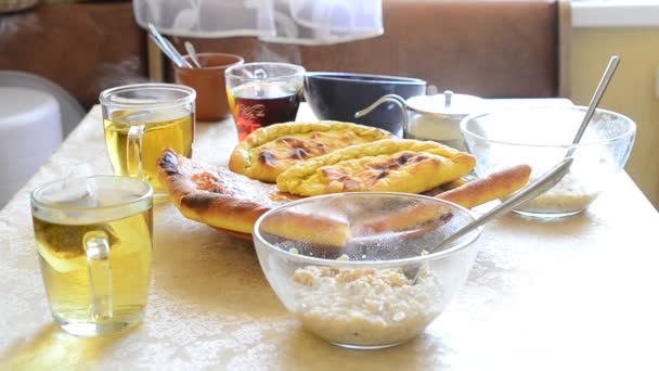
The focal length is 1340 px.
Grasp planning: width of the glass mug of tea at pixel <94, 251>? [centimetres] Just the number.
7.5

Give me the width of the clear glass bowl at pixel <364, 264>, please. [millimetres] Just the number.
135

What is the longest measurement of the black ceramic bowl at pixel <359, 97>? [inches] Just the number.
4.6

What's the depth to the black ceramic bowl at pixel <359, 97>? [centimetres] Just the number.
129.3

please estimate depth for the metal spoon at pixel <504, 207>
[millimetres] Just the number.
890

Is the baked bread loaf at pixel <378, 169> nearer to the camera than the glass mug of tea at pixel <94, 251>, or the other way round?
glass mug of tea

